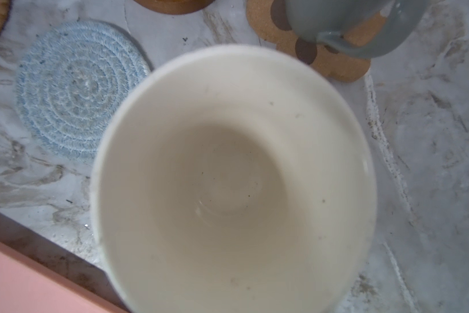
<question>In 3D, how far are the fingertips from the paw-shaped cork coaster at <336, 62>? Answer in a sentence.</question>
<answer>The distance from the fingertips to the paw-shaped cork coaster at <336, 62> is 7.0 in.</answer>
